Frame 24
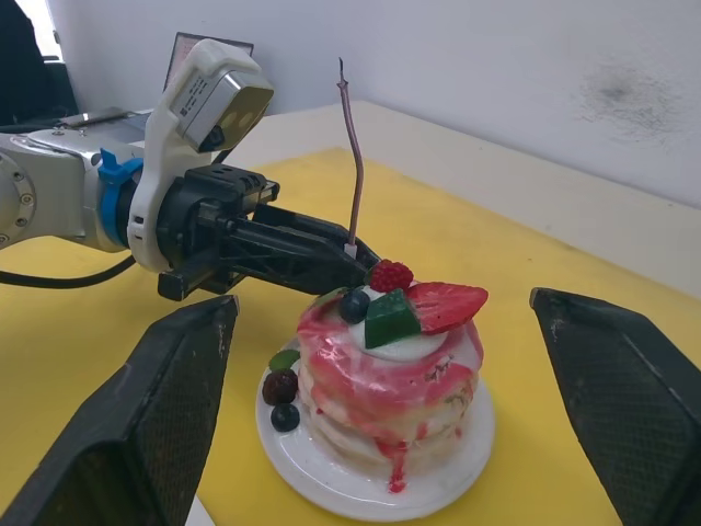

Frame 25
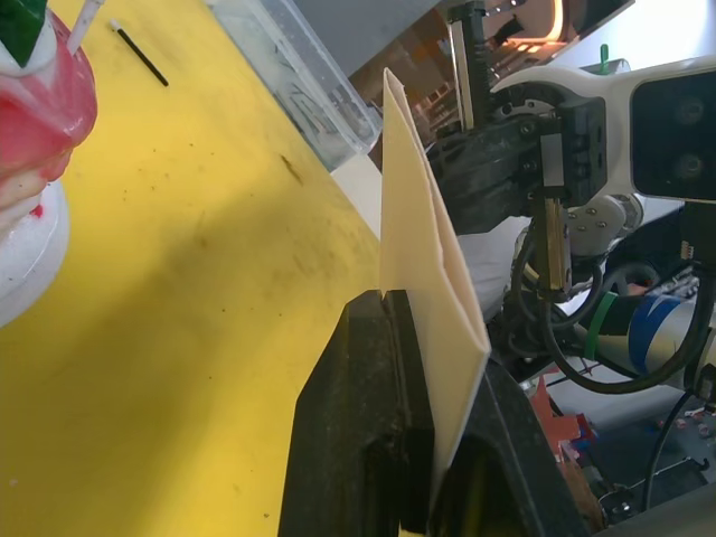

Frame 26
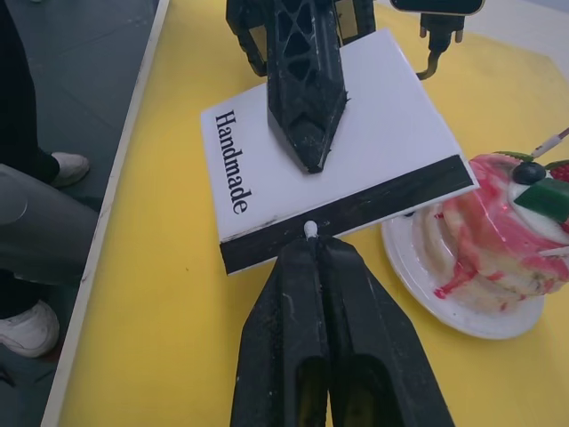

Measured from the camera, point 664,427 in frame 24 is 0.061 m away.
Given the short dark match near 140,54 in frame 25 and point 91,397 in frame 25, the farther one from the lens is the short dark match near 140,54 in frame 25.
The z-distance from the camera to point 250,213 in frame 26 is 0.124 m.
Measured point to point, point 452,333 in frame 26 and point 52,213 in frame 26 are 0.381 m apart.
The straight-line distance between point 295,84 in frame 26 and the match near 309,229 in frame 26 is 0.055 m.
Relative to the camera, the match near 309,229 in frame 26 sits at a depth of 0.110 m.
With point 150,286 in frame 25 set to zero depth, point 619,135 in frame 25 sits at -0.027 m.
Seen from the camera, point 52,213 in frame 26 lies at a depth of 0.355 m.
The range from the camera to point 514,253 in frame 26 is 0.174 m.
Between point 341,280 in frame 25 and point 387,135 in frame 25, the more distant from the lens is point 341,280 in frame 25.
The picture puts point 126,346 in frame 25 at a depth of 0.170 m.
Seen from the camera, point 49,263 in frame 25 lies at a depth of 0.151 m.
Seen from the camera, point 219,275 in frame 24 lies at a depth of 0.222 m.
